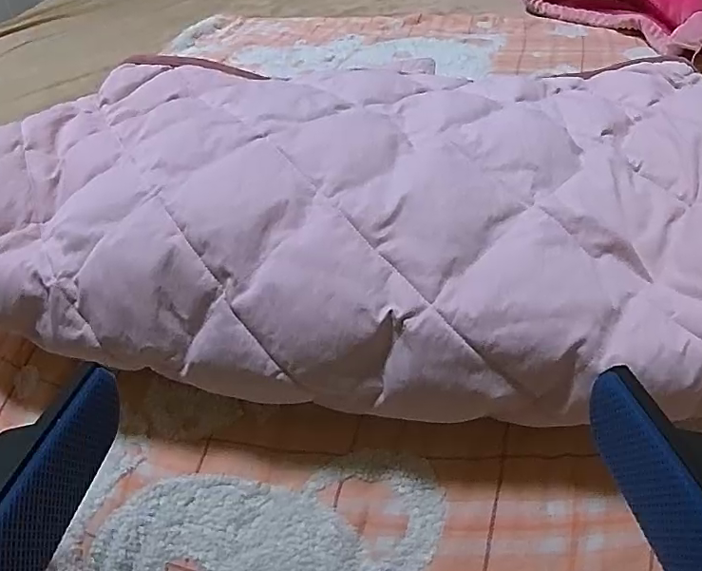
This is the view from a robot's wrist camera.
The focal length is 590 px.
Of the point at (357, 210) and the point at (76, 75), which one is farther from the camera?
the point at (76, 75)
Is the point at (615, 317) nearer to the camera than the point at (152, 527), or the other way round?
the point at (615, 317)
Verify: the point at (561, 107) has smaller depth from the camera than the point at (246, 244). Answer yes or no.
no
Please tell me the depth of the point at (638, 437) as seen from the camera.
9.7 centimetres
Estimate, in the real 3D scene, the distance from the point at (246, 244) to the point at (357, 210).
5.5 centimetres
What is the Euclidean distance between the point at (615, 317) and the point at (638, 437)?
14.7 centimetres
